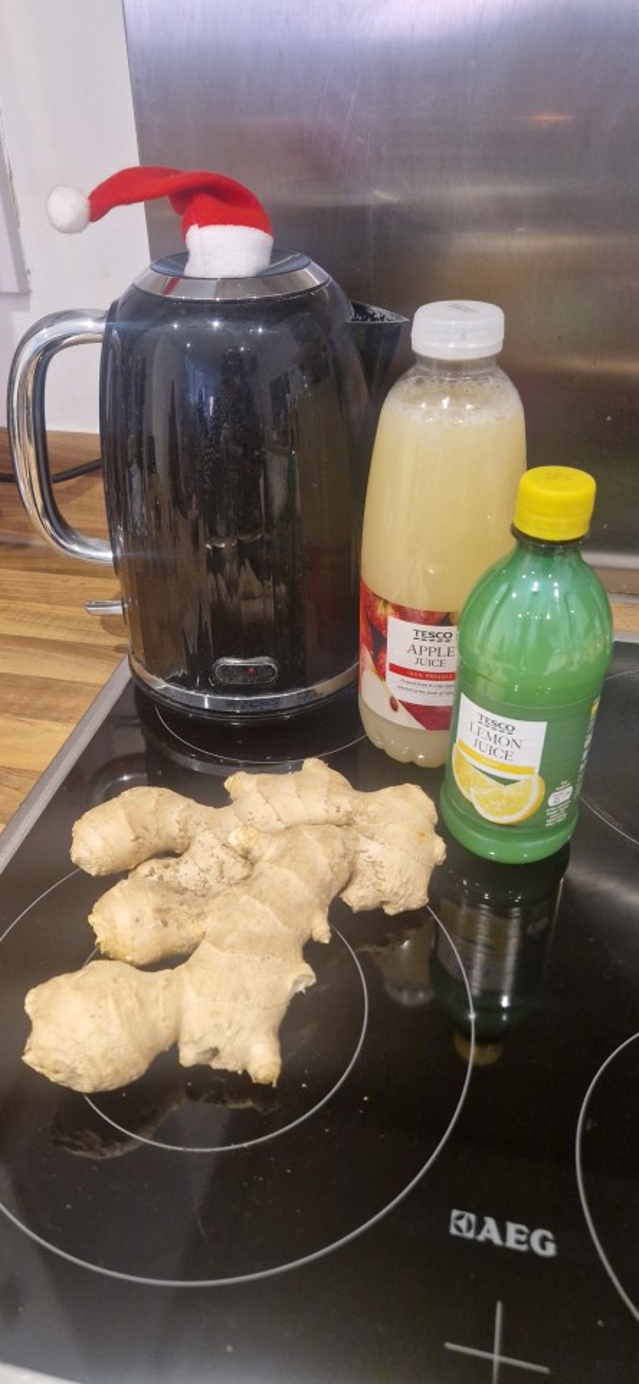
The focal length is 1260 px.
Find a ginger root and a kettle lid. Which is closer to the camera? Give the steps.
Ginger root: pixel (222, 918), depth ≈ 55.7 cm
Kettle lid: pixel (232, 288), depth ≈ 63.1 cm
Compare the depths: 55.7 < 63.1
Answer: ginger root
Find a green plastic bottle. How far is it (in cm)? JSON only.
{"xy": [530, 680], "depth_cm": 58.6}
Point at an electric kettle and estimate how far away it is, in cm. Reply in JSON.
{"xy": [220, 454], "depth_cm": 64.3}
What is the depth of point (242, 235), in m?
0.637
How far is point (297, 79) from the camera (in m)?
0.771
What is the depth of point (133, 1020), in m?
0.521
